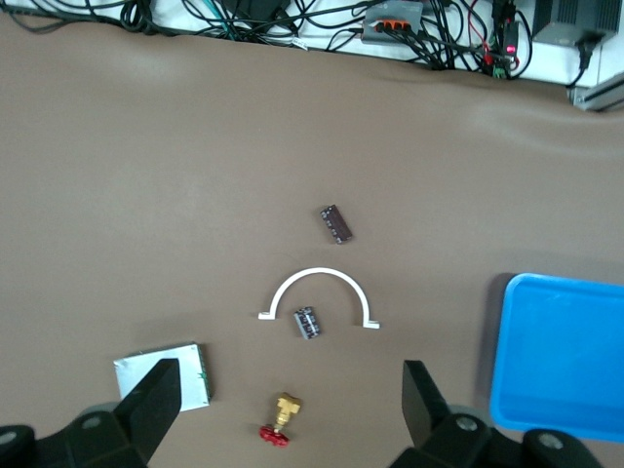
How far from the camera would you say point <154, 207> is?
That's 62.7 centimeters.
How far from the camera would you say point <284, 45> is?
That's 64.9 centimeters.
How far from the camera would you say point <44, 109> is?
That's 61.8 centimeters.
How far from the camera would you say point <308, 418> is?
That's 63.6 centimeters.
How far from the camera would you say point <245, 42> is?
That's 64.2 centimeters.
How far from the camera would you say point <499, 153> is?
That's 66.5 centimeters.
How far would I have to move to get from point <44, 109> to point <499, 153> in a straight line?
I'd say 77.8 centimeters.
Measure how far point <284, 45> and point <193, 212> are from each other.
Just about 32.6 centimeters.
